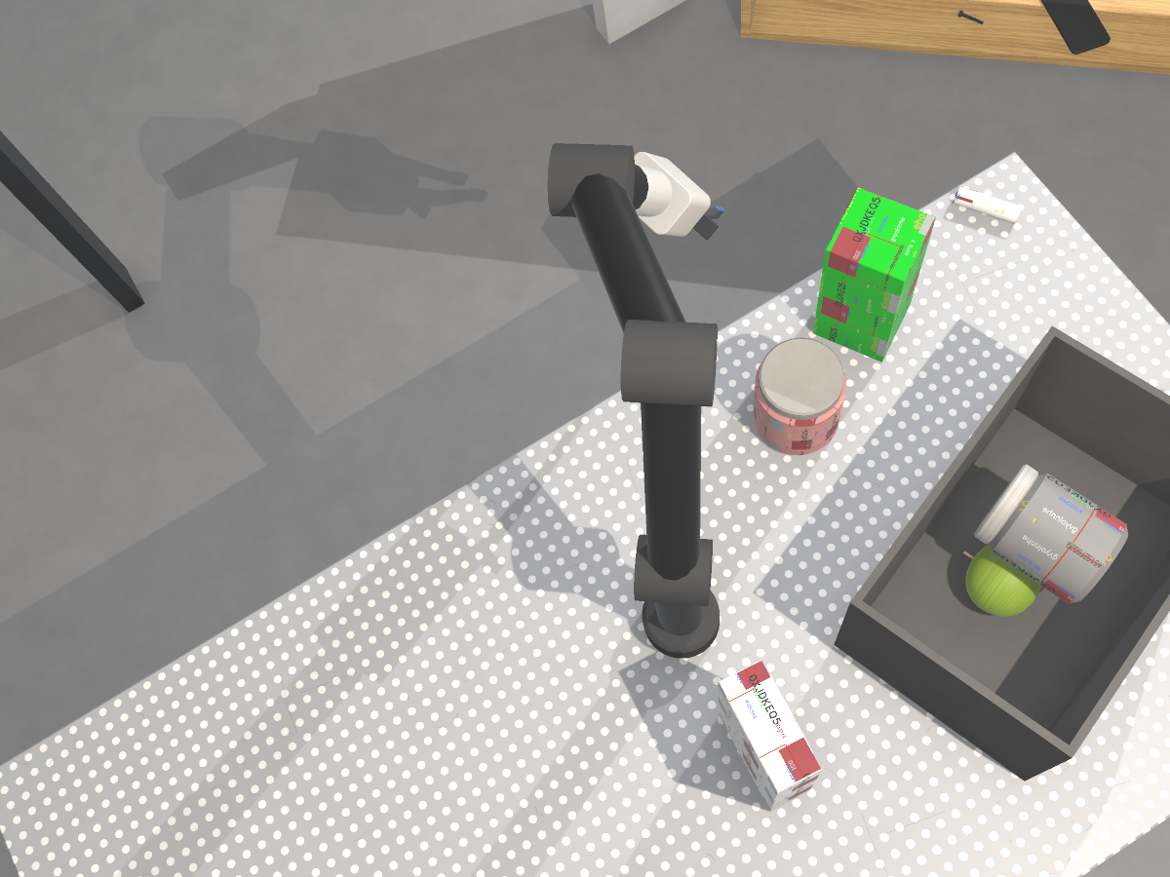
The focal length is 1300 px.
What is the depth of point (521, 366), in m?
2.13
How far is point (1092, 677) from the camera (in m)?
1.11
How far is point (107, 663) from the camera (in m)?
2.02
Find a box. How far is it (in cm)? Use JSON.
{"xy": [766, 735], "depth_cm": 100.9}
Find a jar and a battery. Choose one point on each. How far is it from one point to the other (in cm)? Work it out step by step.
Jar: at (1052, 534), depth ≈ 107.3 cm
Battery: at (988, 205), depth ≈ 132.3 cm
Gap in the image plane ≈ 31.7 cm
Depth gap = 132.3 - 107.3 = 25.0 cm
Straight-line distance = sqrt(gap in the image plane^2 + depth gap^2) = sqrt(31.7^2 + 25.0^2) = 40.4 cm
